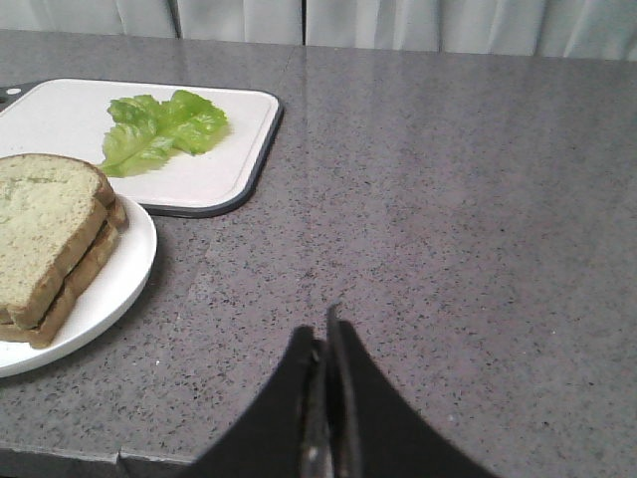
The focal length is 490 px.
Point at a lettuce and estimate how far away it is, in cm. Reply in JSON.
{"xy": [151, 129], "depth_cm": 49.3}
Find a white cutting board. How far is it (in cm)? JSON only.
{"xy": [61, 117], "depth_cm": 54.7}
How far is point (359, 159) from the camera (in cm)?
49.5
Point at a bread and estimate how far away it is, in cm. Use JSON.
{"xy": [58, 201], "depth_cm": 34.0}
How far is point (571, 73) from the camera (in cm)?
67.0
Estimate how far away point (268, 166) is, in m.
0.48
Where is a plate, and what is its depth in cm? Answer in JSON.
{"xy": [117, 284], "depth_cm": 34.9}
